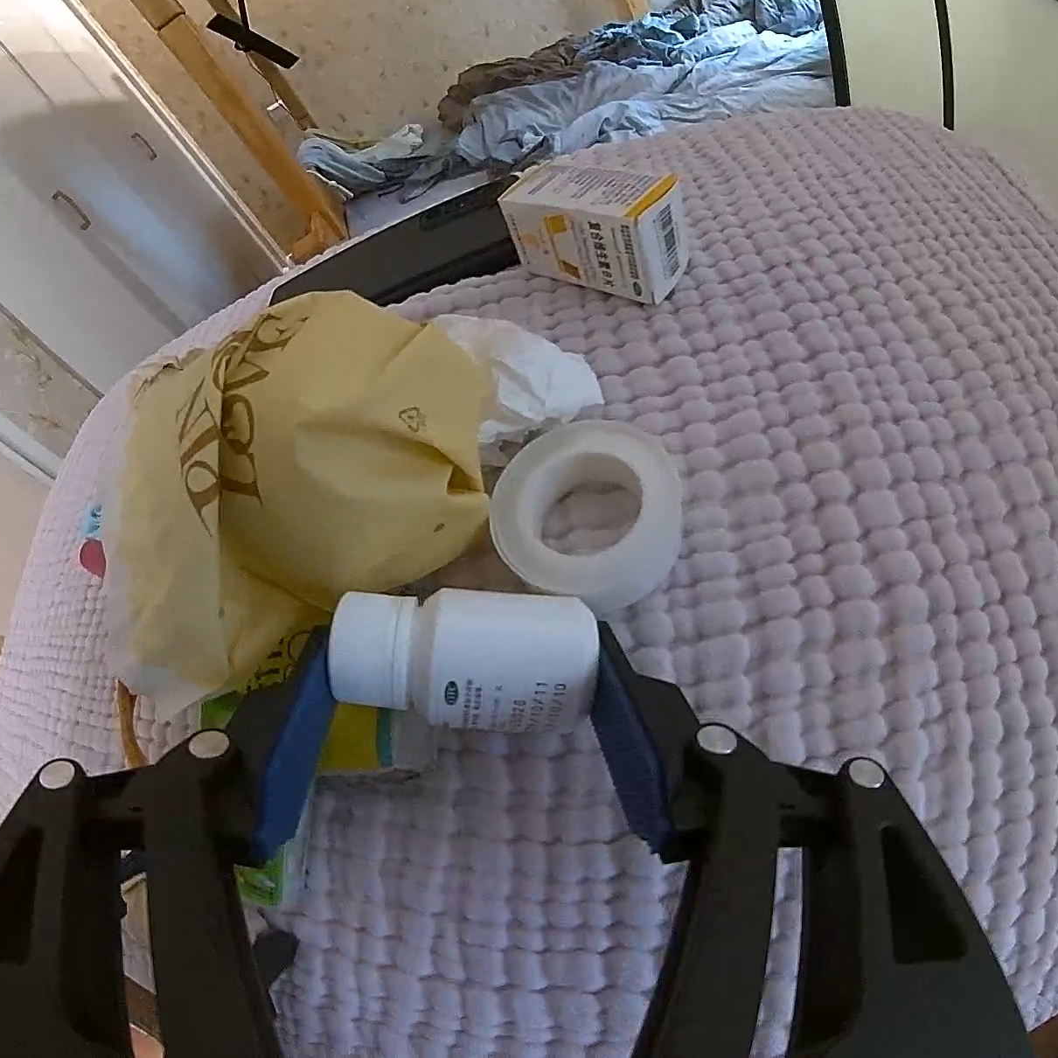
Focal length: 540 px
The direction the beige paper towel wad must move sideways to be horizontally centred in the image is right.
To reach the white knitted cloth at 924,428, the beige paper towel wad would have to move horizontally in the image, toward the right.
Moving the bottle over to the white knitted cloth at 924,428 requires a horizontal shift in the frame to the right.
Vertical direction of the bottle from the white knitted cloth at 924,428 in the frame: down
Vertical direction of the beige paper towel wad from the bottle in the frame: up
